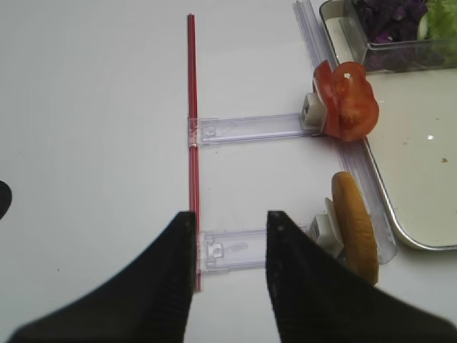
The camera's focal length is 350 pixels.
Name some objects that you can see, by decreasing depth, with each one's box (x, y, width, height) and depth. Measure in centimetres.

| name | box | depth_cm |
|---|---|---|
| purple lettuce | [352, 0, 76, 44] | 44.9 |
| clear plastic container | [321, 0, 136, 72] | 42.7 |
| white tray | [320, 0, 137, 250] | 39.2 |
| red rod | [187, 14, 14, 278] | 37.6 |
| red tomato slice | [313, 61, 27, 76] | 36.6 |
| red tomato slice | [332, 62, 47, 79] | 36.3 |
| clear plastic rail | [189, 0, 208, 273] | 33.3 |
| bread bun | [332, 172, 46, 113] | 24.6 |

